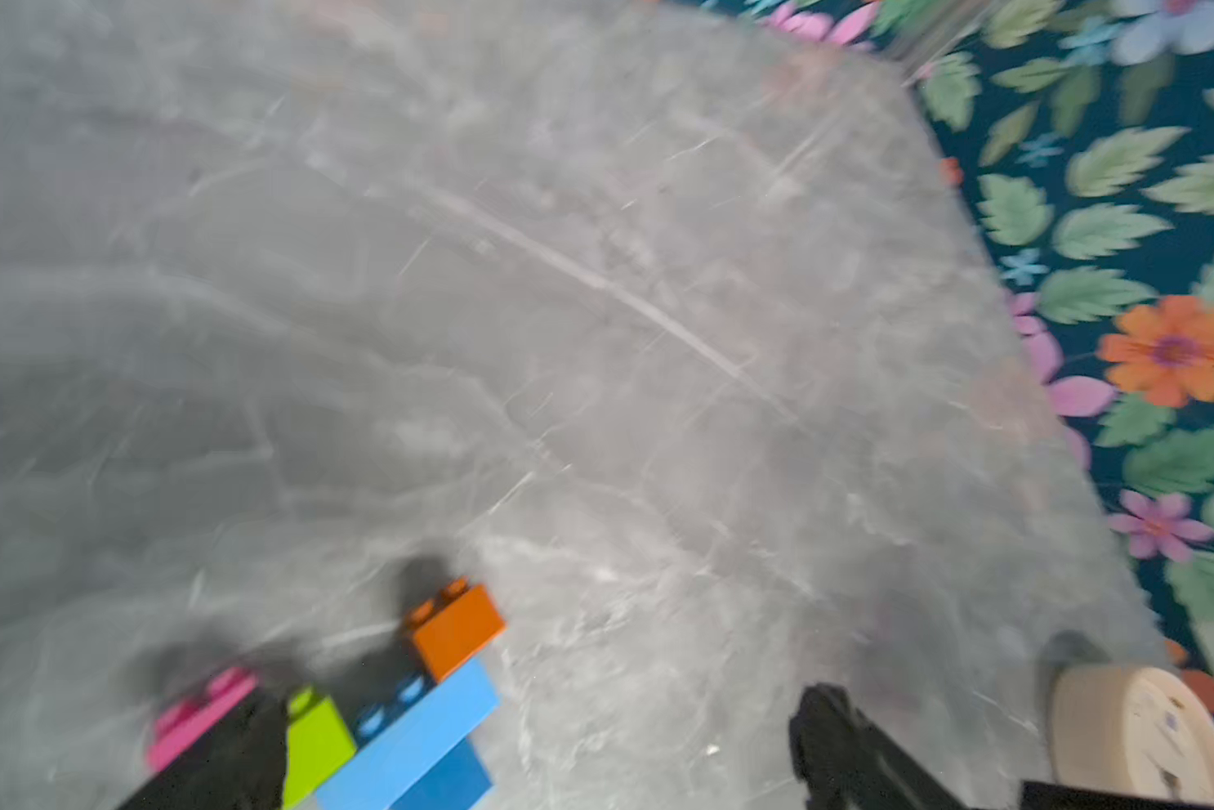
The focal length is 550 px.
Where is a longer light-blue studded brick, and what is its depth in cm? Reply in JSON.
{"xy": [358, 795], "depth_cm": 18.1}
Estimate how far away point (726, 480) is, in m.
0.320
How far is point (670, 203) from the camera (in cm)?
38.0
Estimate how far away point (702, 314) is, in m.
0.357
